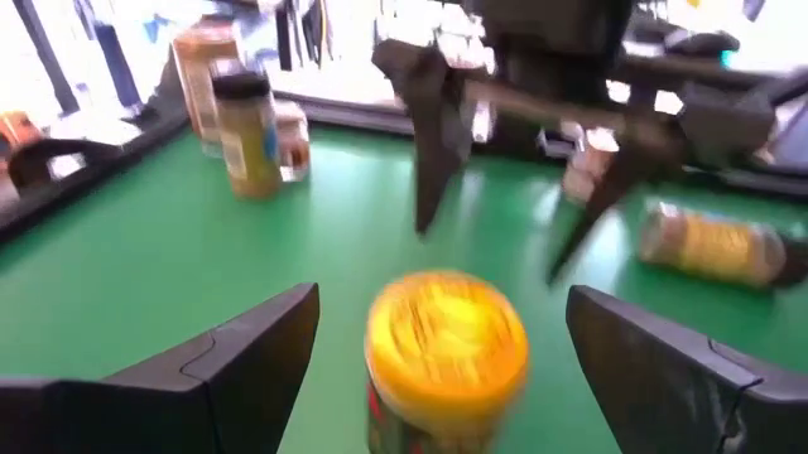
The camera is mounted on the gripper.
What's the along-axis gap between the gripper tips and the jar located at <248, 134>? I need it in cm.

22.9 cm forward.

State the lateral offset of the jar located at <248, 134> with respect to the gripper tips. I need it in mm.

Approximately 136 mm left.

